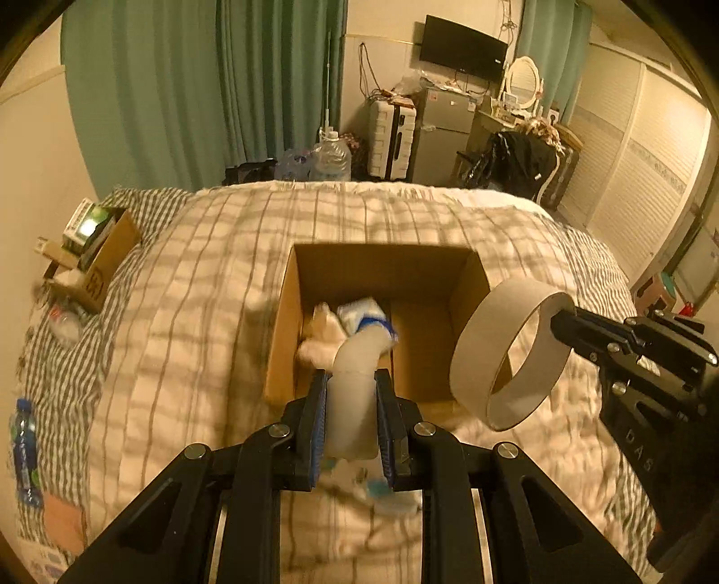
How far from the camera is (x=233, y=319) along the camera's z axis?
33.6 centimetres

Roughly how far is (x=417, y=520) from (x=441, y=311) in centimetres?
27.6

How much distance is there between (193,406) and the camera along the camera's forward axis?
260 millimetres

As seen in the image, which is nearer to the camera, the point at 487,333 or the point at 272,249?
the point at 487,333

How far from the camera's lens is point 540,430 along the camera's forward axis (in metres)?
0.265

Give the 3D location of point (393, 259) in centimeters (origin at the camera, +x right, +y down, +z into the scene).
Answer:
(4.6, -4.7, 32.4)

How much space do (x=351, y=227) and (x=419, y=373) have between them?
272 mm

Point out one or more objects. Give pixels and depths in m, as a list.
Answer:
- blue-and-white packet [364, 315]: 0.353 m
- open cardboard box [315, 270]: 0.339 m
- plaid blanket [202, 315]: 0.326 m
- bent white tube [353, 387]: 0.112 m

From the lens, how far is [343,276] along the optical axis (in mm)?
346

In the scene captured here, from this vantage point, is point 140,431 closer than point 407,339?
Yes

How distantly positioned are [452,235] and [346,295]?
0.241m

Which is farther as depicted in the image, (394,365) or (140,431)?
(394,365)

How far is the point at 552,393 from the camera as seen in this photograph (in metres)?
0.293

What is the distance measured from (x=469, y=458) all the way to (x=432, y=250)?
271 mm

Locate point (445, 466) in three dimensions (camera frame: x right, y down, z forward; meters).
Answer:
(0.024, 0.044, 0.061)

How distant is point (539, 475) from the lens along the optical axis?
0.169 feet

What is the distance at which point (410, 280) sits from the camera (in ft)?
1.134

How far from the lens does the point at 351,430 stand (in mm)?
100
